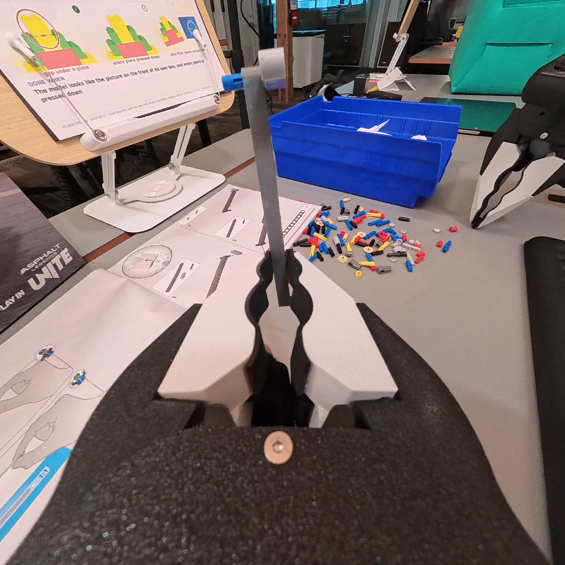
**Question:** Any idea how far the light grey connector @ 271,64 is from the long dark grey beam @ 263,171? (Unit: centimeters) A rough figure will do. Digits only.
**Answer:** 4

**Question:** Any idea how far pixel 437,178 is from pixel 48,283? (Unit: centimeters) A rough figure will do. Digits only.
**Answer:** 53

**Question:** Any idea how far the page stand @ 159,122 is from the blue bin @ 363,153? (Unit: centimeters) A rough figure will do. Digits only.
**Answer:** 29

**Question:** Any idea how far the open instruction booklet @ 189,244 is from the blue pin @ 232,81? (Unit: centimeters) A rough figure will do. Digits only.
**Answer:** 27

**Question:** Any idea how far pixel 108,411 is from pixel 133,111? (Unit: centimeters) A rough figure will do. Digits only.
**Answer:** 37

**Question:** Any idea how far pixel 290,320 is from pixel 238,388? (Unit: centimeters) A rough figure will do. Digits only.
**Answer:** 19

